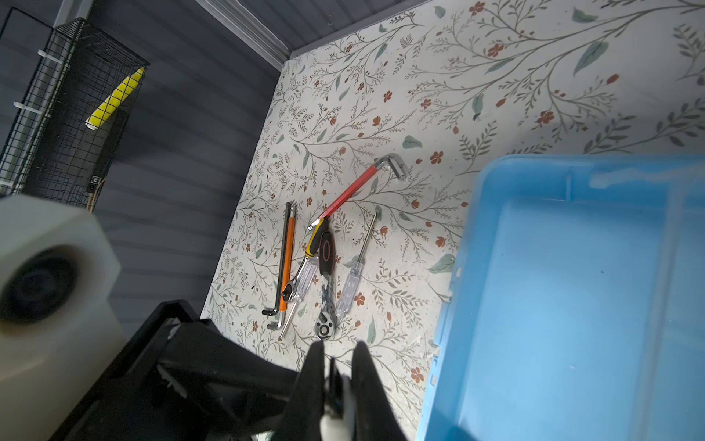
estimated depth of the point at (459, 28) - 13.1 in
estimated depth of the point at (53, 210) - 2.6 in
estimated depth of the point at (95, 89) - 18.4 in
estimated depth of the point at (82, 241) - 2.7 in
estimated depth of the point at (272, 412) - 4.7 in
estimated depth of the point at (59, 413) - 3.4 in
